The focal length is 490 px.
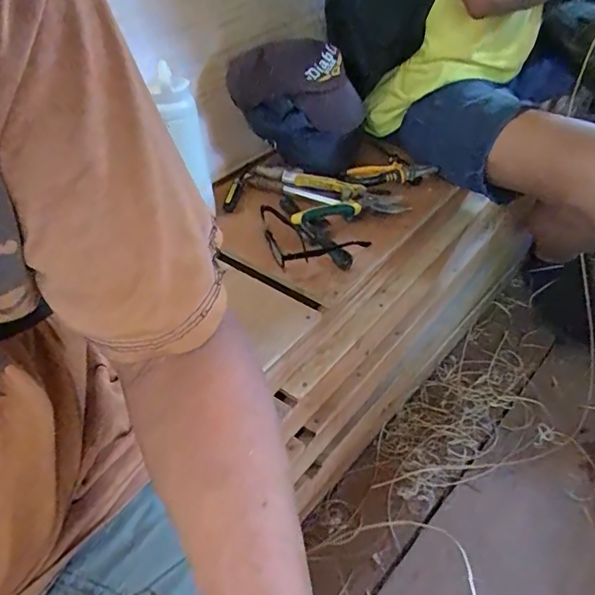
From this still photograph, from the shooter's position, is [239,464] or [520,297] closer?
[239,464]

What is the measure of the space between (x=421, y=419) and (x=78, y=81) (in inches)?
31.82

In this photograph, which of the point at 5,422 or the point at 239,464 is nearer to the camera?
the point at 239,464

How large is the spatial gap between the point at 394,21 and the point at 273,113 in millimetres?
259

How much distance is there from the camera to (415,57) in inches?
32.83

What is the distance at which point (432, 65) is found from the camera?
0.807 m

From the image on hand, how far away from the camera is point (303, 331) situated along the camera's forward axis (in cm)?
63.1

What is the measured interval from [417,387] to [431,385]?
0.091ft

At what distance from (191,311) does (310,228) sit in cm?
50.5

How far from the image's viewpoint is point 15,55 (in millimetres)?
175

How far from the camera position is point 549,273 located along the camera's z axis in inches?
40.47

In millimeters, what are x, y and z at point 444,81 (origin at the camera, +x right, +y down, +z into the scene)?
(257, -378, 861)

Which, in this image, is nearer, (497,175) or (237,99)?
(497,175)

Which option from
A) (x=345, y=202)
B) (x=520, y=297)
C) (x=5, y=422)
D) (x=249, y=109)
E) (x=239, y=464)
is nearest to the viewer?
(x=239, y=464)

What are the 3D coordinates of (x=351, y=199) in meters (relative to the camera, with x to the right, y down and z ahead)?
(0.083, -0.151, 0.761)

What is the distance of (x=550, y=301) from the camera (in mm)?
1031

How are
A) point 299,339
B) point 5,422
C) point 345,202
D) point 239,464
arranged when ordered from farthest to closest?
point 345,202 > point 299,339 > point 5,422 > point 239,464

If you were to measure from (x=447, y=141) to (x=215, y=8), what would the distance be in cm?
50.3

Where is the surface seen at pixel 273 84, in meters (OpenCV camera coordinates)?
(-0.040, -0.361, 0.835)

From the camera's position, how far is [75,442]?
32.1 centimetres

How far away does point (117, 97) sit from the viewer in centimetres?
21.1

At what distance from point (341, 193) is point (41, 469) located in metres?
0.634

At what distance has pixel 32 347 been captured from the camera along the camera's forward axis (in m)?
0.320
